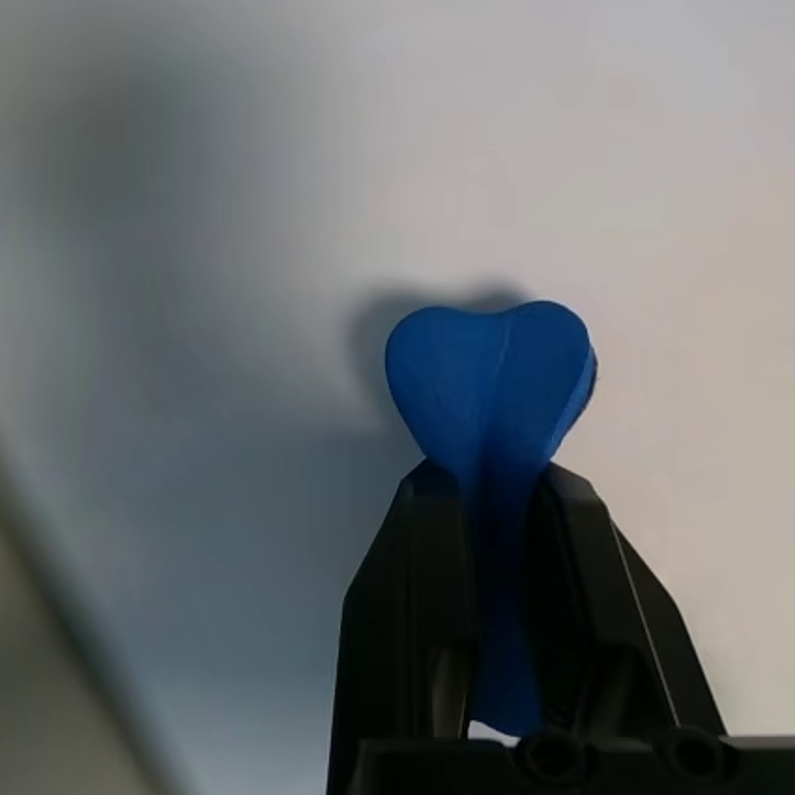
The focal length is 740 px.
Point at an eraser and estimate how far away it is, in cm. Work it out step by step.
Position in the image: (494, 386)
Opposite edges: (488, 313), (510, 732)
Size in pixels = sqrt((510 - 488)**2 + (732 - 313)**2) = 420 px
Real size ~ 7.3 cm
Depth = focal length * real size / size in pixels = 740 * 7.3 / 420 = 12.9 cm
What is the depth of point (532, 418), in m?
0.127
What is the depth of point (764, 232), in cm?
13.5
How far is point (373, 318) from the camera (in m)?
0.149
